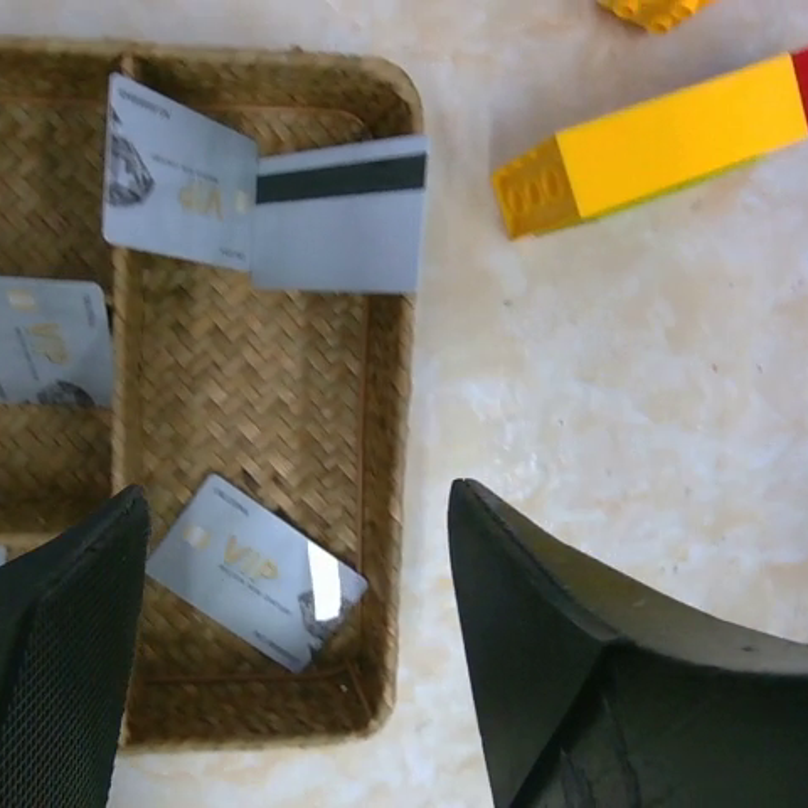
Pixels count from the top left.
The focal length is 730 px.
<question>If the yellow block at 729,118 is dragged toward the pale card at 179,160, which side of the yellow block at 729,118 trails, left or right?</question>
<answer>right</answer>
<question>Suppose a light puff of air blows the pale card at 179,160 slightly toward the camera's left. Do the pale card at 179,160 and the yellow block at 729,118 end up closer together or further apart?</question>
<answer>further apart</answer>
